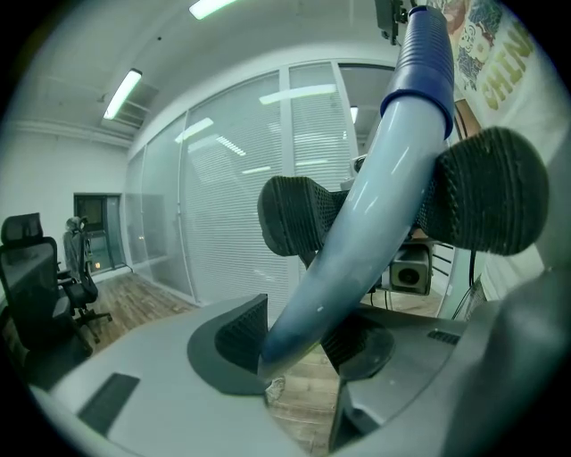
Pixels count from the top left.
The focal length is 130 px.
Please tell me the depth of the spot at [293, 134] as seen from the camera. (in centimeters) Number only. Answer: 88.7
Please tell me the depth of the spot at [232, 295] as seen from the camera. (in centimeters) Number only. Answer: 118.9
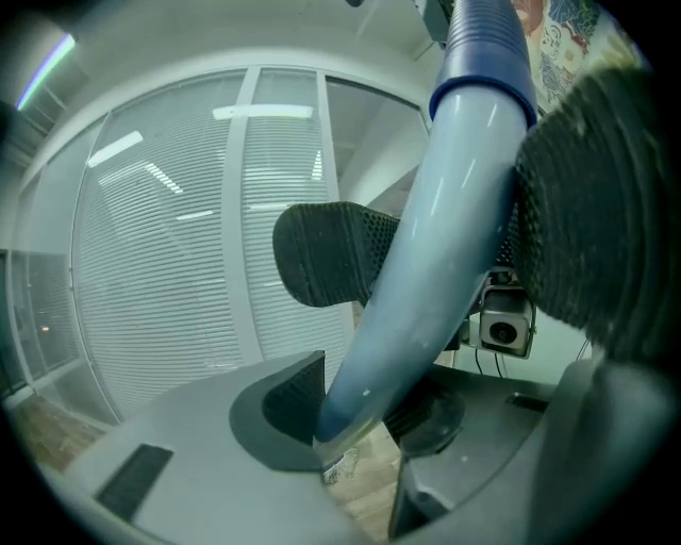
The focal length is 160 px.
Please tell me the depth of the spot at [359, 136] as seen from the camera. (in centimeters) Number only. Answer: 263.8
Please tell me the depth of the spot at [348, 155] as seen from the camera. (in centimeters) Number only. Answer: 320.6
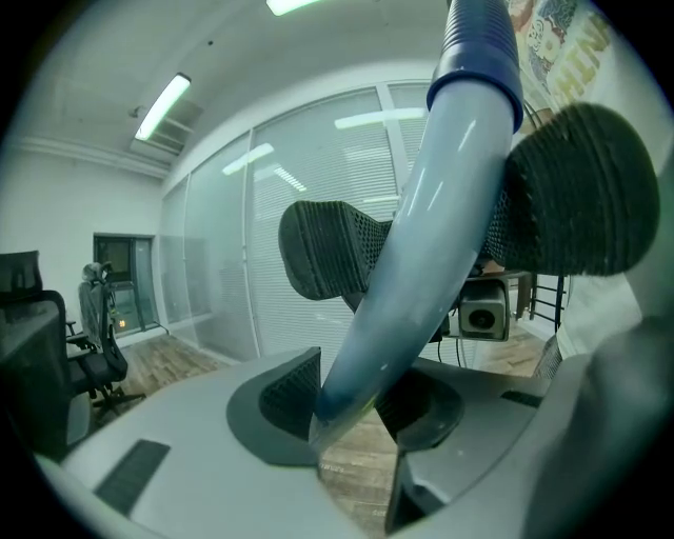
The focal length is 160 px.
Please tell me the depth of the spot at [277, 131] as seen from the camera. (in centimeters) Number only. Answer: 107.4
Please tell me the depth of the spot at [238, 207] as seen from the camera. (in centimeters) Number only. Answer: 120.8
